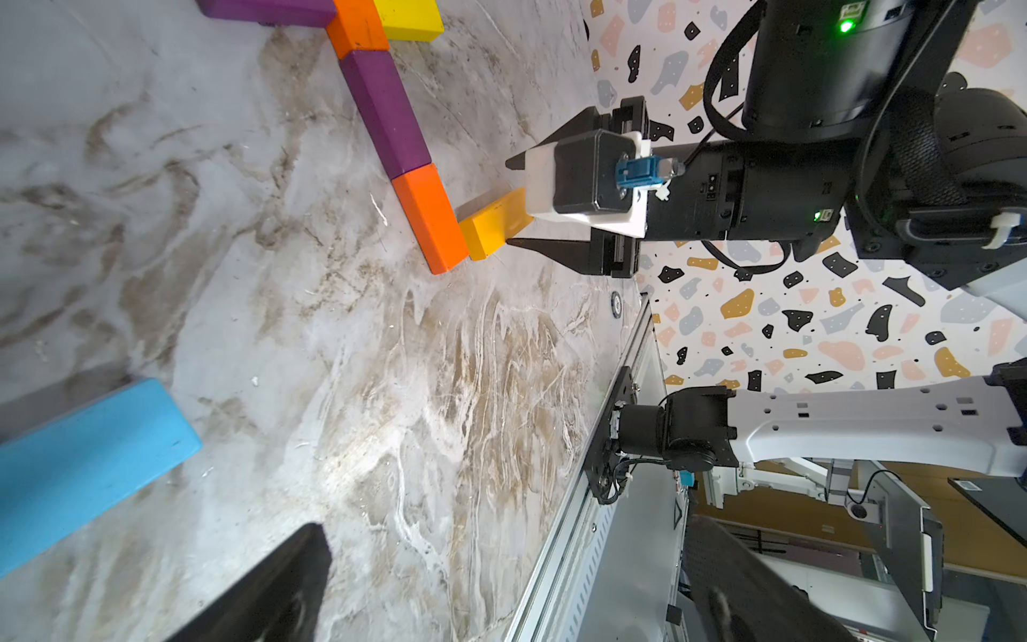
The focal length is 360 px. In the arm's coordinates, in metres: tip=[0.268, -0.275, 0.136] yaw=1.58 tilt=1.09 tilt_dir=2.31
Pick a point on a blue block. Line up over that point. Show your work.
Blue block: pixel (84, 461)
Going straight down, the gripper lands at: (287, 479)
Error right in the picture: about -0.065 m
Error up in the picture: about 0.017 m
Picture right, in the arm's axes = (cos(yaw), sin(yaw)) = (cos(1.58), sin(1.58)) = (-0.009, 1.000)
Picture up, in the arm's axes = (-sin(yaw), cos(yaw)) = (-1.000, -0.009)
Move = error right * picture right + error up * picture up = -0.065 * (-0.009, 1.000) + 0.017 * (-1.000, -0.009) = (-0.016, -0.065) m
Goal = tip + move = (0.268, -0.275) + (-0.016, -0.065) = (0.252, -0.340) m
Distance to move = sqrt((-0.016)^2 + (-0.065)^2) = 0.067 m
Already lined up (within 0.02 m)? 0.067 >= 0.02, so no
